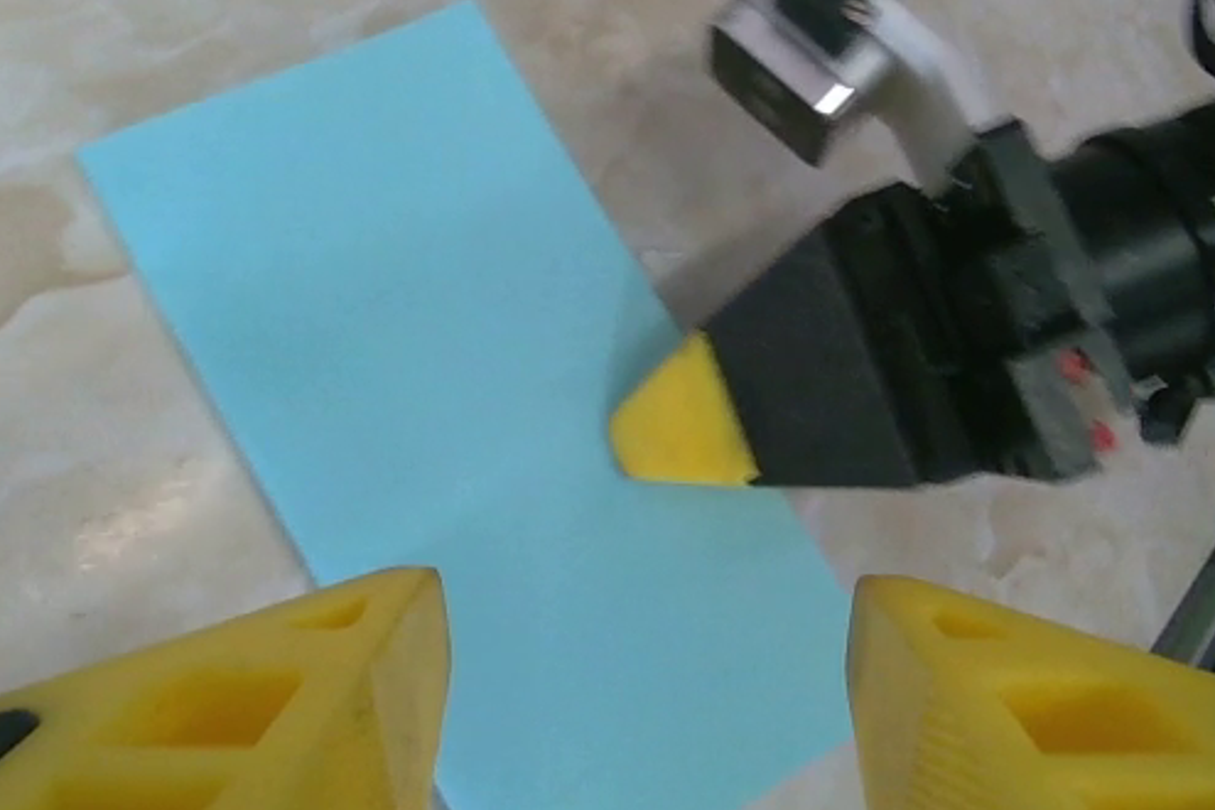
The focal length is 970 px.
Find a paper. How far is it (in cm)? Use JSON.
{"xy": [416, 320], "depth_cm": 23.4}
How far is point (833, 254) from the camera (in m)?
0.205
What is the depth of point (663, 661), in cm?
24.3
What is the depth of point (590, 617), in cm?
23.7
